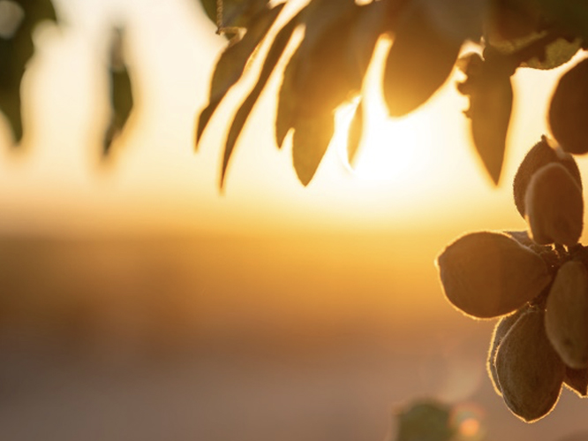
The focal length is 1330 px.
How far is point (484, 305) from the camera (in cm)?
45.3
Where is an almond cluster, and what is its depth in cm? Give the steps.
Location: (543, 288)
Opposite edges: (543, 137), (543, 415)
Apparent size = 415 - 137 = 278 px
Real size: about 9.4 cm
Depth = focal length * real size / apparent size = 1330 * 9.4 / 278 = 45.0 cm
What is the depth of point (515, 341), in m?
0.453
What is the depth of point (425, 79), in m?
0.358
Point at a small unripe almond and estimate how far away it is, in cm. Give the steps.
Location: (529, 368)
Opposite edges: (526, 311), (532, 421)
Apparent size = sqrt((532 - 526)^2 + (421 - 311)^2) = 110 px
Real size: about 3.7 cm
Depth = focal length * real size / apparent size = 1330 * 3.7 / 110 = 44.7 cm
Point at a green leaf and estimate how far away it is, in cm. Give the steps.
Location: (255, 91)
Opposite edges: (220, 183), (292, 19)
Apparent size = sqrt((292 - 220)^2 + (183 - 19)^2) = 179 px
Real size: about 5.2 cm
Depth = focal length * real size / apparent size = 1330 * 5.2 / 179 = 38.6 cm
